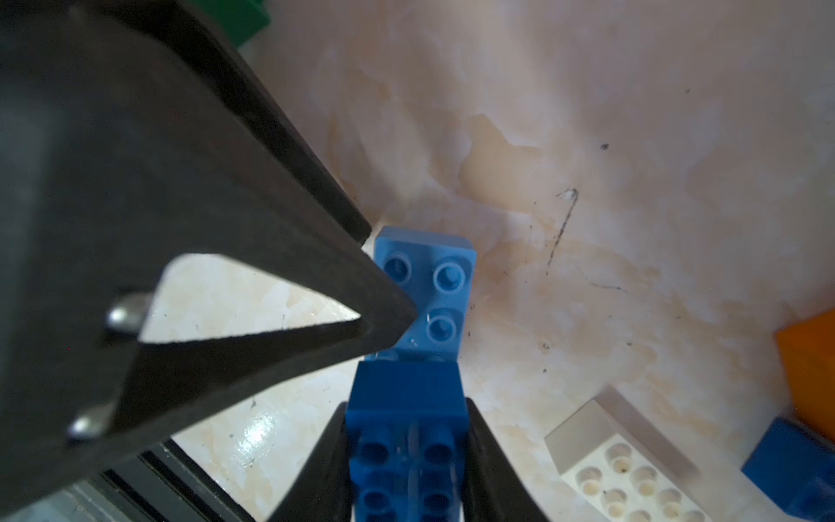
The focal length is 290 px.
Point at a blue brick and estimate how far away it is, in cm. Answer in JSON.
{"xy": [407, 421], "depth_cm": 7.5}
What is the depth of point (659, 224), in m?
0.121
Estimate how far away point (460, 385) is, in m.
0.084
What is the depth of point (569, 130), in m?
0.115
